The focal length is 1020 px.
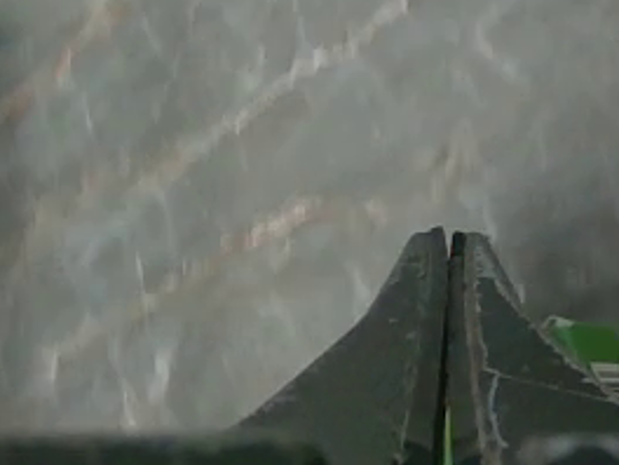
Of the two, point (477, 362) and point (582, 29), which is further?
point (582, 29)

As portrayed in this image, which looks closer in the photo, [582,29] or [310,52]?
[582,29]

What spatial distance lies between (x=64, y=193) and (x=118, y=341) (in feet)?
0.124

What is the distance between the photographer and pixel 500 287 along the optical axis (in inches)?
4.63

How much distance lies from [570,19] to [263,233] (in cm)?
7.1

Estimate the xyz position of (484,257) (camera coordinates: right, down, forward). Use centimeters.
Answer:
(2.3, 0.3, 13.0)

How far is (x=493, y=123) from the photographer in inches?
6.54

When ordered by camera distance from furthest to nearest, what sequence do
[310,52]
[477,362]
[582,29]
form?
1. [310,52]
2. [582,29]
3. [477,362]

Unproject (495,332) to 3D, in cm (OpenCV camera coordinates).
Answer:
(1.9, 1.0, 10.2)

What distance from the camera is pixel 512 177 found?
0.163 meters

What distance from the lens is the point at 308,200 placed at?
7.42 inches

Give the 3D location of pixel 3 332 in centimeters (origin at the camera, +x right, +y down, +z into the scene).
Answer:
(-6.6, 2.1, 23.8)

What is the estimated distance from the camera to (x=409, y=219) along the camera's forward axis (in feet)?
0.572

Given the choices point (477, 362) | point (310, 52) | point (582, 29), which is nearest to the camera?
point (477, 362)

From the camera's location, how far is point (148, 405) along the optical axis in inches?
8.16

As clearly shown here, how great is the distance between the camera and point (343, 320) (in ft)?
0.593

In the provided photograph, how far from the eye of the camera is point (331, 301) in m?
0.183

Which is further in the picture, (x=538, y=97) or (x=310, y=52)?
(x=310, y=52)

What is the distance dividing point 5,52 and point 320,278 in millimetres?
112

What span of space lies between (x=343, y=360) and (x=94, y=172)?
0.140 meters

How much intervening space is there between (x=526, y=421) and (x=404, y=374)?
0.016 metres

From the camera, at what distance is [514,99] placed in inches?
6.46
